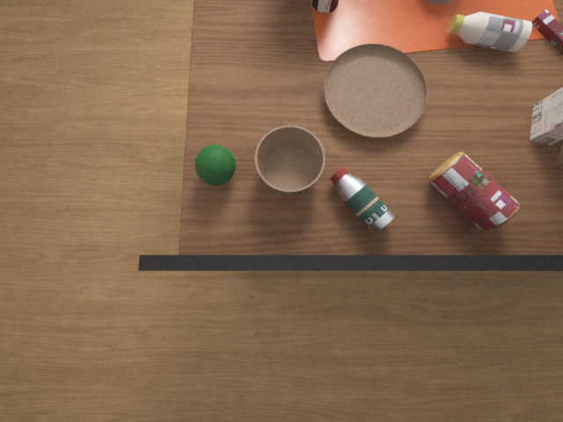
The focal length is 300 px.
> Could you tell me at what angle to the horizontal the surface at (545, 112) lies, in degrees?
90°
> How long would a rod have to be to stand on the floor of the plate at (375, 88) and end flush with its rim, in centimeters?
1.5 centimeters
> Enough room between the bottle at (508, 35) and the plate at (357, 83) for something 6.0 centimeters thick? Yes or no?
yes
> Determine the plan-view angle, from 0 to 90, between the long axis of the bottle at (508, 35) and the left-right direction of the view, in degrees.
13°
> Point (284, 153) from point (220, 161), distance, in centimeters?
11.9 centimeters
